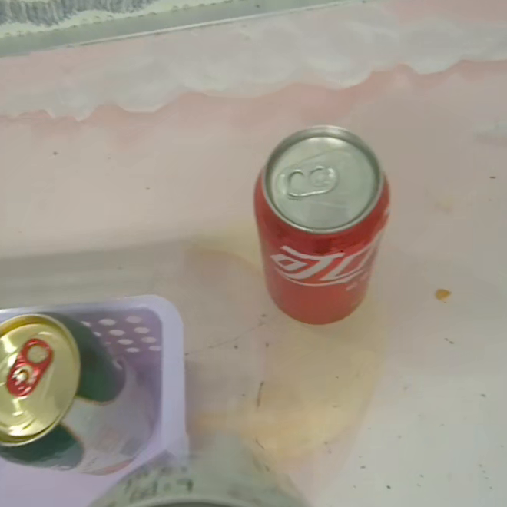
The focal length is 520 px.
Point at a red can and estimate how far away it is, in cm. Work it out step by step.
Location: (323, 182)
Endpoints: (256, 225), (386, 225)
Size in pixels = 386 - 256 = 130 px
Physical size: about 5.9 cm
Depth = focal length * physical size / size in pixels = 520 * 5.9 / 130 = 23.6 cm
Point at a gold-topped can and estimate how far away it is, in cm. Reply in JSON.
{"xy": [57, 402], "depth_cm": 21.9}
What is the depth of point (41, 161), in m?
0.427
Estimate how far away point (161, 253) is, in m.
0.372
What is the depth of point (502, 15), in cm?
39.6
